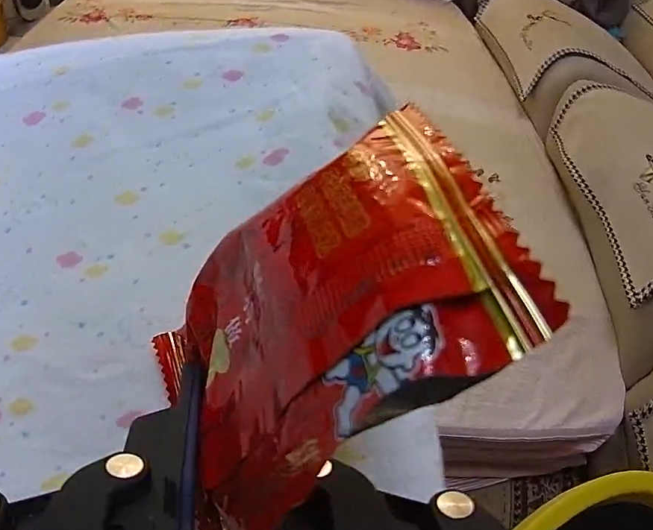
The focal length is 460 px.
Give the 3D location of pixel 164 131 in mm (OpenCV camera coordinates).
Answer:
(-67, -57, 180)

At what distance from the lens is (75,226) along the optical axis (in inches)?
6.01

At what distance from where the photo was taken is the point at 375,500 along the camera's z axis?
0.072 m

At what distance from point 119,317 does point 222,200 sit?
5.8 cm

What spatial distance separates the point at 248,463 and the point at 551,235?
1067mm

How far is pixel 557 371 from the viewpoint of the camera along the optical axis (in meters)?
0.766

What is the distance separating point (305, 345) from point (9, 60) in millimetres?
240

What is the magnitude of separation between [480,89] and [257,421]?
149.5 cm

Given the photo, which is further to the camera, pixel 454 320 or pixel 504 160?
pixel 504 160

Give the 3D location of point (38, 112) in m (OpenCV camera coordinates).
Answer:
(-0.132, -0.074, 0.177)

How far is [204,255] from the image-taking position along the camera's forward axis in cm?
15.3

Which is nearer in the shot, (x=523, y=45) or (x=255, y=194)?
(x=255, y=194)

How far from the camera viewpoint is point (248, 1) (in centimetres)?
156.9

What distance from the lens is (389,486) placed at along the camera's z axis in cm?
12.0

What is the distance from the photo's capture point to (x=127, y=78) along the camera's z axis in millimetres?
194

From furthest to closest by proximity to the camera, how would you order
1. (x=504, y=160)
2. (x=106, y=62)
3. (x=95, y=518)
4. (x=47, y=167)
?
1. (x=504, y=160)
2. (x=106, y=62)
3. (x=47, y=167)
4. (x=95, y=518)

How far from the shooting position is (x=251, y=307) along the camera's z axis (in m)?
0.084

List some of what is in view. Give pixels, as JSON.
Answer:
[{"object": "beige sofa", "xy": [629, 150]}]
